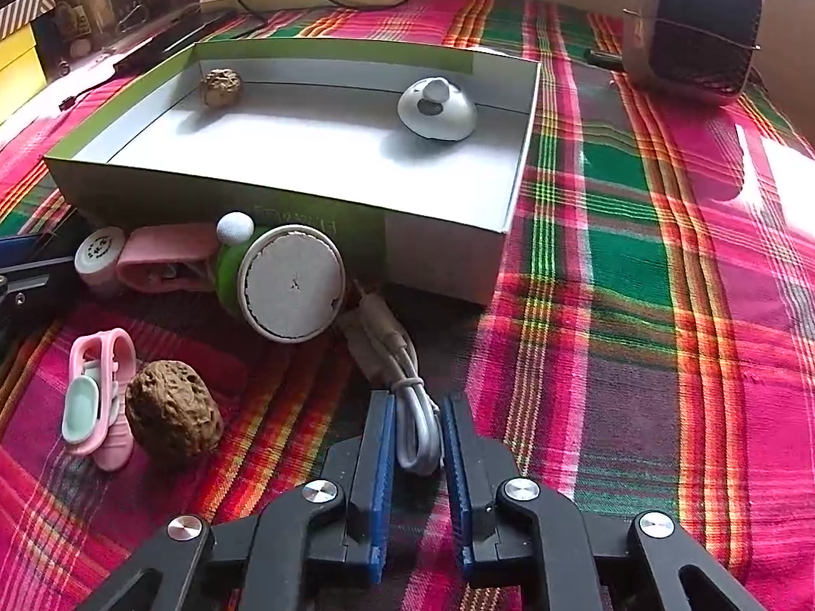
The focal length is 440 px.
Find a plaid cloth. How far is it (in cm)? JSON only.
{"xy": [696, 340], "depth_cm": 14.4}
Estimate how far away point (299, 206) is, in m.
0.141
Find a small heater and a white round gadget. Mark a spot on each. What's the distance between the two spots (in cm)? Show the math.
Small heater: pixel (692, 31), depth ~ 23.0 cm
White round gadget: pixel (291, 276), depth ~ 12.2 cm
Difference in the image plane ~ 30.4 cm
Depth difference = 23.0 - 12.2 = 10.8 cm
Straight-line distance = sqrt(difference in the image plane**2 + depth difference**2) = sqrt(30.4**2 + 10.8**2) = 32.3 cm
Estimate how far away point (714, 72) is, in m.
0.248
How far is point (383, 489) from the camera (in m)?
0.081
